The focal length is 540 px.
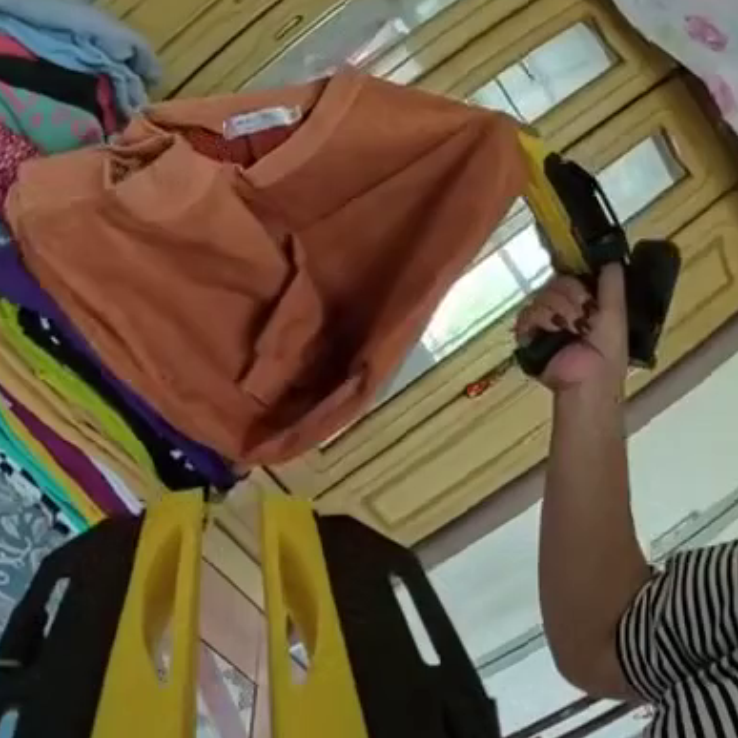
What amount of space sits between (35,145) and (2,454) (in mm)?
747

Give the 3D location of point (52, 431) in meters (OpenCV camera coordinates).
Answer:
(-0.335, 0.053, 0.505)

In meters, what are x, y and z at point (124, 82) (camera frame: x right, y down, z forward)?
(-0.478, -0.656, 1.039)

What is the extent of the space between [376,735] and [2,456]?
1.914 ft

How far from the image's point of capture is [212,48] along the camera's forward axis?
1.362 m

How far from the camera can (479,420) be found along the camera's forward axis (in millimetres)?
1777

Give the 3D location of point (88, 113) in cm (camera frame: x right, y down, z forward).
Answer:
(-52.7, -56.1, 96.9)

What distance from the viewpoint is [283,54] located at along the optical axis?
143.0cm

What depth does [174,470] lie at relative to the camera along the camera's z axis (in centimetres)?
55.9

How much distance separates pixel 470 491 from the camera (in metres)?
1.843

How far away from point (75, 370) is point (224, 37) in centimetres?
126.2

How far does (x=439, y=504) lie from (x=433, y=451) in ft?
0.667

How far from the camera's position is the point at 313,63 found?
1.469 m

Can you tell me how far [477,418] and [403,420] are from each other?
25.2cm

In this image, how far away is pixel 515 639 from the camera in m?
2.031

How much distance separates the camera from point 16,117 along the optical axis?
88.4cm

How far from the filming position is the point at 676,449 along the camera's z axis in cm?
184.8
